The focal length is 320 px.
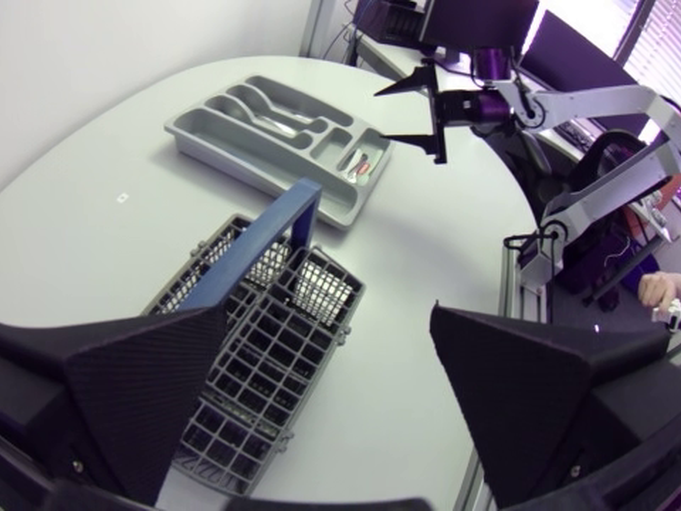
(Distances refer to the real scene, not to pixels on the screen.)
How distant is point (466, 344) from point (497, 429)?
2.7 centimetres

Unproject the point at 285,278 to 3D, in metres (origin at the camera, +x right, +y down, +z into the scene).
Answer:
(-0.048, 0.021, 0.280)

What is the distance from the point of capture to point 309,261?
11.62 inches

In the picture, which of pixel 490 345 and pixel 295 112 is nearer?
pixel 490 345

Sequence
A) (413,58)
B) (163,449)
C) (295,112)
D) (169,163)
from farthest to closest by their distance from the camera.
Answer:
(413,58) → (295,112) → (169,163) → (163,449)

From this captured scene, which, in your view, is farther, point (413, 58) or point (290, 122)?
point (413, 58)

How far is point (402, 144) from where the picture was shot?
68.6cm

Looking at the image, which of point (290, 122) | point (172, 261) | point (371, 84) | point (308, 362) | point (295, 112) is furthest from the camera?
point (371, 84)

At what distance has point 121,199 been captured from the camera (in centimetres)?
41.3

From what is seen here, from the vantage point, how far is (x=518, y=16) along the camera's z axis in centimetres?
105.7

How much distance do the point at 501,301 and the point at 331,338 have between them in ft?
1.154

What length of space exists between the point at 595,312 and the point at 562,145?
1.209 meters

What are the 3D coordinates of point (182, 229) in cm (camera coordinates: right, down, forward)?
(-22.4, -3.5, 41.6)

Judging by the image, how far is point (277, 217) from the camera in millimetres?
193

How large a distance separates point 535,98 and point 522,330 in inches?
17.87

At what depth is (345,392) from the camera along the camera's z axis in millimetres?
351

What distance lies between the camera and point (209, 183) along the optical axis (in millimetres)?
476

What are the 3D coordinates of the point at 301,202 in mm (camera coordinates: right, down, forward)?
(-26, -35, 210)

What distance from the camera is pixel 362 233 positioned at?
49.8 centimetres

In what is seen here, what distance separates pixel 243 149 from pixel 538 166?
3.228 ft

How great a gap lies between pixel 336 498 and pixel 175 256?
0.359 meters

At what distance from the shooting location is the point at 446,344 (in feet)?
0.320

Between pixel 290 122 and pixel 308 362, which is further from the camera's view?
pixel 290 122
